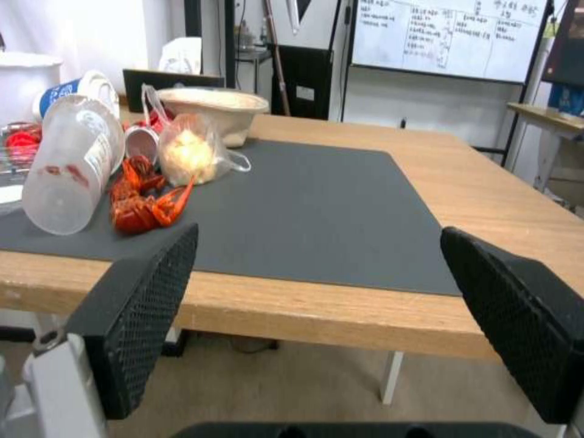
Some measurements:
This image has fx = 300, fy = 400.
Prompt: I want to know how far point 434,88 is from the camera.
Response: 2772 millimeters

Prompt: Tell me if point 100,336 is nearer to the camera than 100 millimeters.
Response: yes

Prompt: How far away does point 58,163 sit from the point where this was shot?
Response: 272 millimeters

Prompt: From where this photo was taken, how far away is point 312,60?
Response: 2606 millimeters

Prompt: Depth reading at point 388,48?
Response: 2393 millimeters

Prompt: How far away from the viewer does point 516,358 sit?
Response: 83 millimeters

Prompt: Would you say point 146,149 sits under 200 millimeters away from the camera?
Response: no

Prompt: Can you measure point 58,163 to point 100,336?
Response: 282 millimeters

